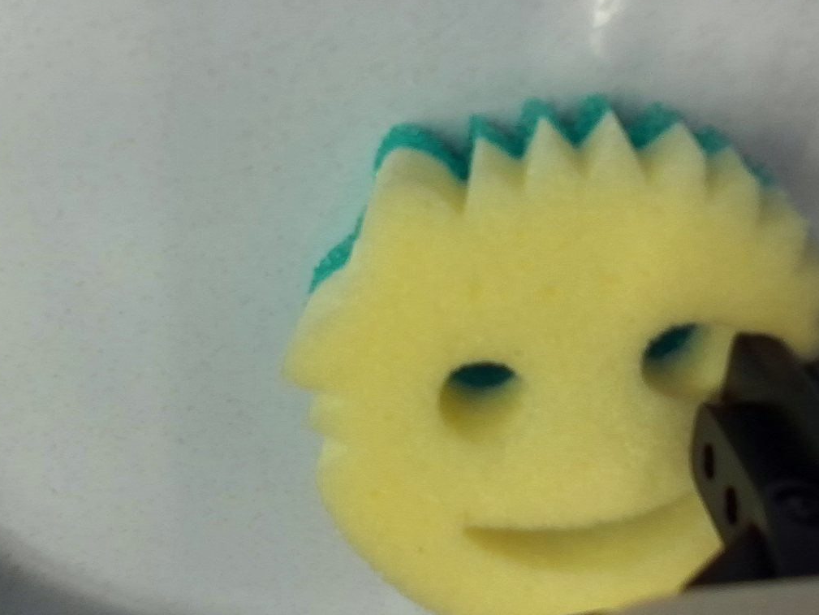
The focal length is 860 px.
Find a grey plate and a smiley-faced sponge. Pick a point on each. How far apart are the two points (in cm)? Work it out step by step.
Grey plate: pixel (69, 302), depth ≈ 17.6 cm
Smiley-faced sponge: pixel (549, 450), depth ≈ 15.8 cm
Gap in the image plane ≈ 10.0 cm
Depth gap = 17.6 − 15.8 = 1.8 cm
Distance = √(gap in the image plane² + depth gap²) = √(10.0² + 1.8²) = 10.2 cm
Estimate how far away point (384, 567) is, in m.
0.169
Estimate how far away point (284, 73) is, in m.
0.155
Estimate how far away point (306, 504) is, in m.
0.207
